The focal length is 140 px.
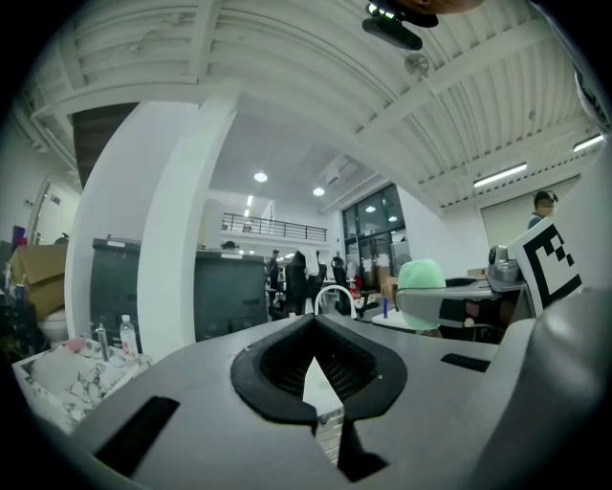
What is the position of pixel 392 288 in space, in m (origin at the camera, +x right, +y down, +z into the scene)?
(2.658, 1.464, 4.235)

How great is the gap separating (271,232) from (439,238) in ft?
20.633

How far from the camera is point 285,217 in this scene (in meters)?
6.714

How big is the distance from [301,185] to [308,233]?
237.4 centimetres

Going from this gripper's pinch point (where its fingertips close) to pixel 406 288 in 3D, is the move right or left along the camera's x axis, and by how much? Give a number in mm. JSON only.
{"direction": "right", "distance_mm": 104}

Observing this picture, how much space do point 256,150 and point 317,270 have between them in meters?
4.680

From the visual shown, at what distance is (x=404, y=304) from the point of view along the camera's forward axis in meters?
0.135

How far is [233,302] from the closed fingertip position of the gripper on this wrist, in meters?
0.950

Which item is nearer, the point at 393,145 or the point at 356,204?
the point at 393,145

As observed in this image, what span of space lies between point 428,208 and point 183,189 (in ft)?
14.770

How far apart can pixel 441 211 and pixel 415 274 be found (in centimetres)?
501.4

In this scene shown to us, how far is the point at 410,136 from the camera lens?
1499 millimetres

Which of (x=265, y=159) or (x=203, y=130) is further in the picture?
(x=265, y=159)

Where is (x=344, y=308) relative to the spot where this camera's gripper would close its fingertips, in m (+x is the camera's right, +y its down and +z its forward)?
(0.470, 0.862, 1.796)

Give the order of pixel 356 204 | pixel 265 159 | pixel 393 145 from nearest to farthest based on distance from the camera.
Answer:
pixel 393 145
pixel 265 159
pixel 356 204

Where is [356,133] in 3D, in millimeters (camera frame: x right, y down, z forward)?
(581, -1410, 1547)

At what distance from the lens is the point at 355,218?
6742 millimetres

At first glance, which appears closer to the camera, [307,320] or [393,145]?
[307,320]

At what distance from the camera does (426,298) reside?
0.115 m

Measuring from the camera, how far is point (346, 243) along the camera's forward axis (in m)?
7.034

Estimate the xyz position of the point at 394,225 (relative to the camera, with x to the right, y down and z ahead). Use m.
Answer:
(3.153, -0.687, 4.996)

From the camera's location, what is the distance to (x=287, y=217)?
22.188ft

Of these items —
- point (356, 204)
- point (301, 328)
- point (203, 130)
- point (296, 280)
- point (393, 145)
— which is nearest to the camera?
point (301, 328)

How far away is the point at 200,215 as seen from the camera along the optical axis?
74.9 centimetres

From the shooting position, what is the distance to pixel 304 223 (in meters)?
7.210

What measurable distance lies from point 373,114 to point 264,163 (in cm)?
435.3

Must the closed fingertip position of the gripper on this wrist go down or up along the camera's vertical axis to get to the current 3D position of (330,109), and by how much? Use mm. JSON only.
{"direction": "up", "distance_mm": 1578}
